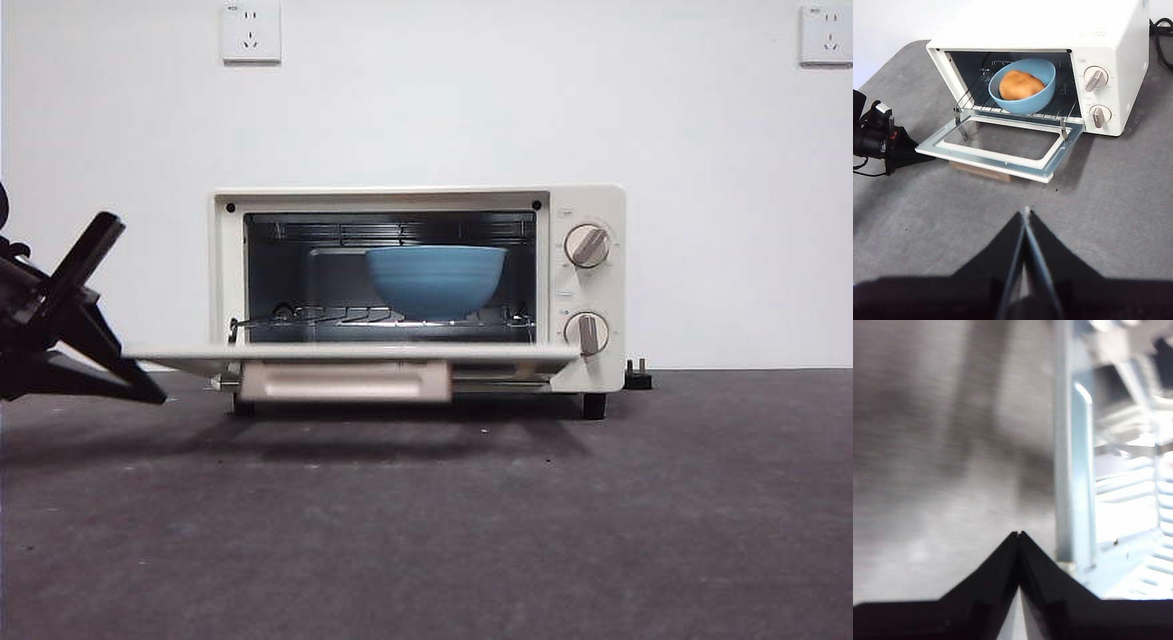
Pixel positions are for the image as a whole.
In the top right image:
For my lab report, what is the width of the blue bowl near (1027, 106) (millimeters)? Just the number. 122
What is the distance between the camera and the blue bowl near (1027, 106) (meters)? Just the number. 0.505
